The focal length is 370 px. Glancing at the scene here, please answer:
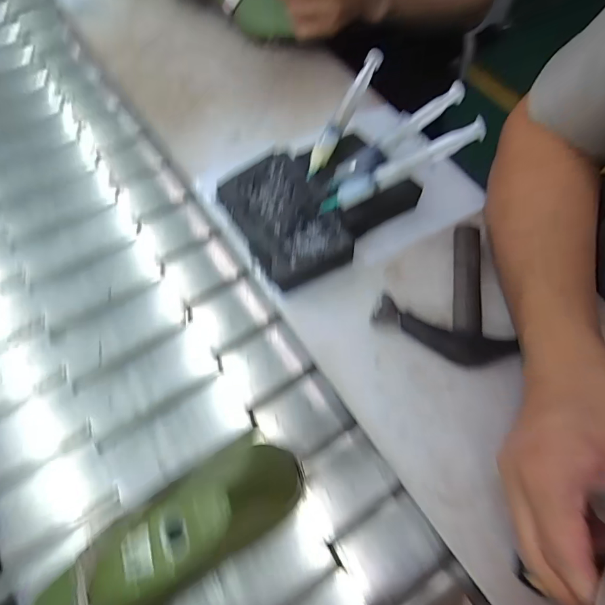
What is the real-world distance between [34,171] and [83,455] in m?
0.380

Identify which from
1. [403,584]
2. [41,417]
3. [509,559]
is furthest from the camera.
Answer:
[41,417]

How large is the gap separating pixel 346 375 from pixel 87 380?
0.816 feet

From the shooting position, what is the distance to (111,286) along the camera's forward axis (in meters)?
0.406

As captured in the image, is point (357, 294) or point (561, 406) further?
point (357, 294)

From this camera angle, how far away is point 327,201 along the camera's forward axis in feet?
1.095

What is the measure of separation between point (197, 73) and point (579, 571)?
567mm

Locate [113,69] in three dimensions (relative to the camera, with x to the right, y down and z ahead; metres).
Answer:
(-0.250, -0.309, 0.493)

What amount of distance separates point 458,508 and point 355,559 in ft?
0.327

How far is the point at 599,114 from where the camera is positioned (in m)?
0.290

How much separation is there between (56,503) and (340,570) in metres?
0.247

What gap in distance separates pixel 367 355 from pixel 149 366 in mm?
214

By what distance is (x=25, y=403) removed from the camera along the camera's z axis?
13.92 inches

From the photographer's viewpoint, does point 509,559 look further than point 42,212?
No

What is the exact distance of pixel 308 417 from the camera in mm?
351

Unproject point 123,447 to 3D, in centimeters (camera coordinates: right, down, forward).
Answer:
(-16.2, 13.1, 33.7)

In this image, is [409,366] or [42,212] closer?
[409,366]

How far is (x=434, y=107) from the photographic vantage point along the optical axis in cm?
34.0

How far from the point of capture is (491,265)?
0.353 meters

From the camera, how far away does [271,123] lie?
0.427 meters

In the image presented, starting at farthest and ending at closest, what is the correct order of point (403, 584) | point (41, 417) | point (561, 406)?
point (41, 417), point (403, 584), point (561, 406)

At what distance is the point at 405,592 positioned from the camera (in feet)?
0.978

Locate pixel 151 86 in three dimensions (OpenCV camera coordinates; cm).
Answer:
(-19.5, -27.9, 48.2)
